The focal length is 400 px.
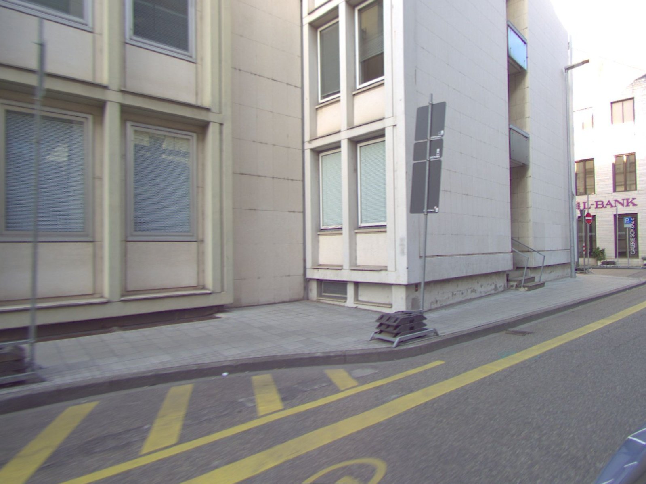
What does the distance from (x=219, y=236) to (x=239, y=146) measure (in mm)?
2240

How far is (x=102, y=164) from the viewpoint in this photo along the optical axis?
7284 millimetres

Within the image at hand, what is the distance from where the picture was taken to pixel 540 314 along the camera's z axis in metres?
8.98

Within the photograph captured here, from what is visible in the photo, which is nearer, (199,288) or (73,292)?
(73,292)

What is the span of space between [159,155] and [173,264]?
7.08ft

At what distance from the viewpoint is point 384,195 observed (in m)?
9.14

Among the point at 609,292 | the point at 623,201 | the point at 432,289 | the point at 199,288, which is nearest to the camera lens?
the point at 199,288

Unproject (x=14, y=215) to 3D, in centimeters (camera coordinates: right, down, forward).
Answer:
(-512, -43, 659)

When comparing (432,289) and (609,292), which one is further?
(609,292)

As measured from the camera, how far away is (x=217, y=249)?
8.43 meters

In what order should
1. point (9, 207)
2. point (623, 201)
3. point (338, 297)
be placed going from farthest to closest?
1. point (623, 201)
2. point (338, 297)
3. point (9, 207)

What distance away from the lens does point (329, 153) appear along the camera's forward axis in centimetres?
1035

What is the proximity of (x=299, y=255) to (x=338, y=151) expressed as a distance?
2751mm

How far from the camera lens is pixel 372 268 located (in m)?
8.95

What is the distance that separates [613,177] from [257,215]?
29285 mm

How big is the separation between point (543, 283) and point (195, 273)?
10.8m

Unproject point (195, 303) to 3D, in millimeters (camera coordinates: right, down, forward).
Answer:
(-2590, 1204, 8091)

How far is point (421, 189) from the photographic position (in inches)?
280

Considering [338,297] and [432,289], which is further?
[338,297]

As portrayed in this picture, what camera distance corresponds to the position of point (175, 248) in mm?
8198

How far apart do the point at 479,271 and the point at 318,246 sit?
169 inches

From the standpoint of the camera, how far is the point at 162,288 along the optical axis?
8.01 metres

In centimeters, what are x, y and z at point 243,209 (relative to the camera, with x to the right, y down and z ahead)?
(-188, -74, 942)
